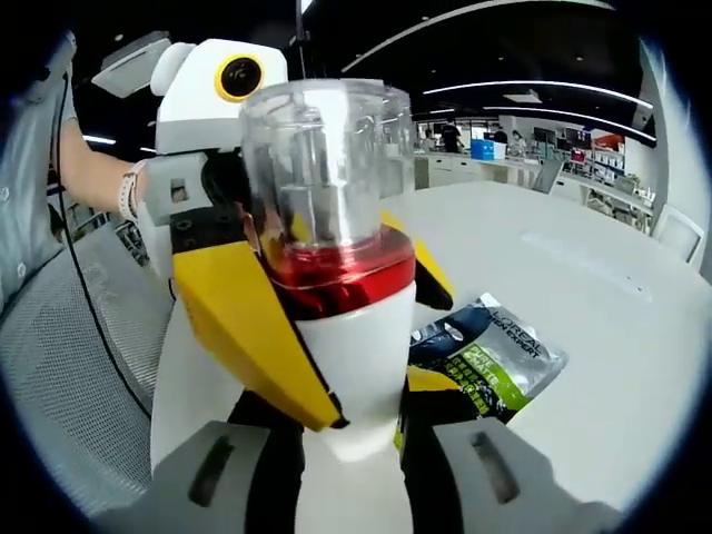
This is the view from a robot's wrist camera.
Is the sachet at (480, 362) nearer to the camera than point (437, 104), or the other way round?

sachet at (480, 362)

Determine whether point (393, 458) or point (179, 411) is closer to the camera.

point (393, 458)

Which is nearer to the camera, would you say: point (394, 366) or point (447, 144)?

point (394, 366)

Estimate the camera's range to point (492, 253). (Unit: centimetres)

30.9

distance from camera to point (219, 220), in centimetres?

6.2

